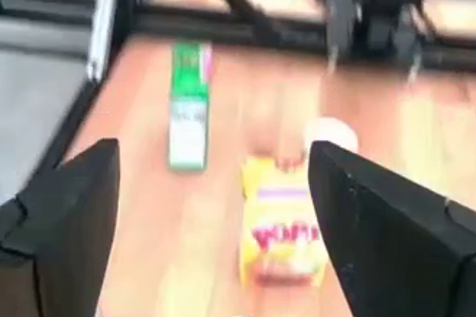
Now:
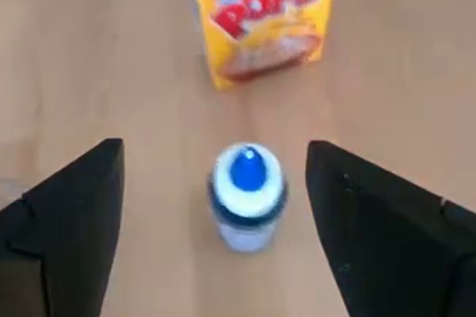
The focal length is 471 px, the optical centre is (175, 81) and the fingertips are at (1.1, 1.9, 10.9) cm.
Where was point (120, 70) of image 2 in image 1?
[178, 243]
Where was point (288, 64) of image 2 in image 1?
[296, 282]
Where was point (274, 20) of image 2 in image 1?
[290, 247]
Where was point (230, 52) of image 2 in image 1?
[256, 258]
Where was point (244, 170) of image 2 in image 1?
out of view
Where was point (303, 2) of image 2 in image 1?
[311, 242]
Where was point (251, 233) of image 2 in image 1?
out of view
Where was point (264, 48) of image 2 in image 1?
[280, 263]
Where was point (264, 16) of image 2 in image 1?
[284, 242]
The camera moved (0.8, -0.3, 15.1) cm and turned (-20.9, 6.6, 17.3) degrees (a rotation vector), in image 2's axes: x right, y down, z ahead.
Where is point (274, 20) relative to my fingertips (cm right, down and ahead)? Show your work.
Match in image 1: (290, 247)
Lens distortion: small
With the camera's turn undone = (290, 247) rotated by (20.9, -6.6, -17.3) degrees = (246, 39)
Shift in x = 246 - 274 = -28 px
Pixels from centre = 246 - 175 = 71 px
Depth = (focal length × move right - pixels from centre × move ahead) / shift = (471 × 0.8 - 71 × 15.1) / (-28) = (376.8 - 1072.1) / (-28) = -695.3 / (-28) = 24.8 cm
Right of the camera = (x - centre x) × depth / focal length = (274 - 175) × 24.8 / 471 = 5.2 cm
Down from the camera = (y - centre y) × depth / focal length = (20 - 81) × 24.8 / 471 = -3.2 cm
Offset = (right, down, depth) - fingertips = (5.2, -3.2, 24.8) - (1.1, 1.9, 10.9) = (4.1, -5.1, 13.9) cm
If I closed now, would that point be between the fingertips? no
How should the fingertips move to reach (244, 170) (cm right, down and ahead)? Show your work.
Match in image 1: out of view, so can't triangulate
Estimated depth ≈ 18.3 cm
Right of the camera = (x - centre x) × depth / focal length = (244 - 175) × 18.3 / 471 = 2.7 cm
Down from the camera = (y - centre y) × depth / focal length = (170 - 81) × 18.3 / 471 = 3.5 cm
Offset = (right, down, depth) - fingertips = (2.7, 3.5, 18.3) - (1.1, 1.9, 10.9) = (1.6, 1.6, 7.4) cm
If I closed now, would that point be between the fingertips? no
